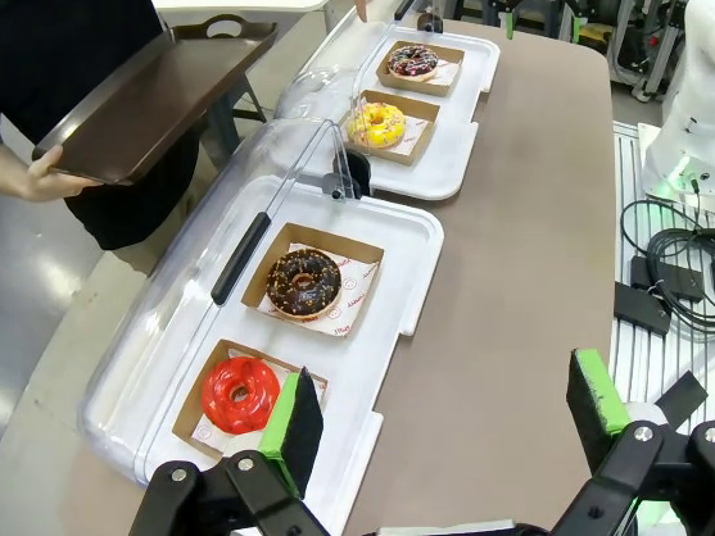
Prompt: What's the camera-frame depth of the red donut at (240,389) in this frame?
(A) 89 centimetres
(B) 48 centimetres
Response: B

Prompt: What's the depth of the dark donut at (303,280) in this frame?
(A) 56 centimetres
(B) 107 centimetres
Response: A

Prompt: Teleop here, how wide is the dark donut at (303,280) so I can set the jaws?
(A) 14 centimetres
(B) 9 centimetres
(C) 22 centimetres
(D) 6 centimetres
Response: B

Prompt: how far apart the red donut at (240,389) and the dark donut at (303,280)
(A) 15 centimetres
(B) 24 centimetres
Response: A

